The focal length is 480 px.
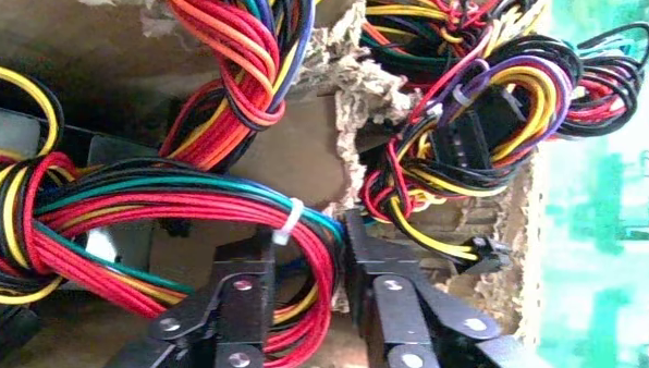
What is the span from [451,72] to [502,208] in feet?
0.221

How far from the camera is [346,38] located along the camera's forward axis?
0.144 meters

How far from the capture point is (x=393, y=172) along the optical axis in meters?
0.172

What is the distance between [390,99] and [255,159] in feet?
0.170

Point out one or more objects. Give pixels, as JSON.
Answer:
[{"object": "power supply", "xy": [121, 240]}]

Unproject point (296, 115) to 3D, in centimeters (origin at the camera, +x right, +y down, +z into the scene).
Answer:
(-1.0, -2.4, 16.9)

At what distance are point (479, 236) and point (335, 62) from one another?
0.326 ft

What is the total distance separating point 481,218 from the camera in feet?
0.668

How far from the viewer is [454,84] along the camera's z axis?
16.7cm

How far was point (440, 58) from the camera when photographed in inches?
7.72

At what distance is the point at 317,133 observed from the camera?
0.165 meters

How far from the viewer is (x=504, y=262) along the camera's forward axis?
181 millimetres

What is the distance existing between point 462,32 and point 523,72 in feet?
0.152

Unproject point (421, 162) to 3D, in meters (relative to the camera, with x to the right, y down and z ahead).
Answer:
(0.033, -0.007, 0.171)

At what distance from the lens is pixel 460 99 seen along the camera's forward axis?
0.539 feet
